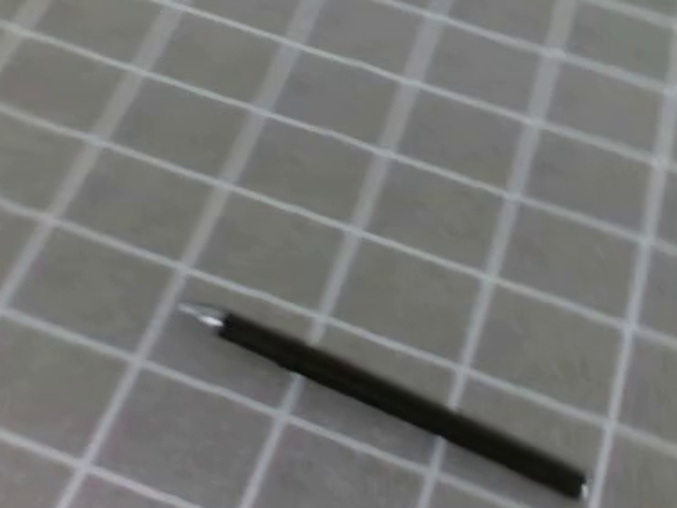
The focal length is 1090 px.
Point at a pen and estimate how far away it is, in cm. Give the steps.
Pixel: (393, 402)
Edges: (183, 304), (588, 488)
Span in the image = √((588 − 183)² + (488 − 304)²) = 445 px
Actual span ≈ 16.0 cm
Depth = focal length × actual span / span in the image = 1090 × 16.0 / 445 = 39.2 cm
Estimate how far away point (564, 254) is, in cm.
45.2
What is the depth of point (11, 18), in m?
0.482
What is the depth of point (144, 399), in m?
0.387
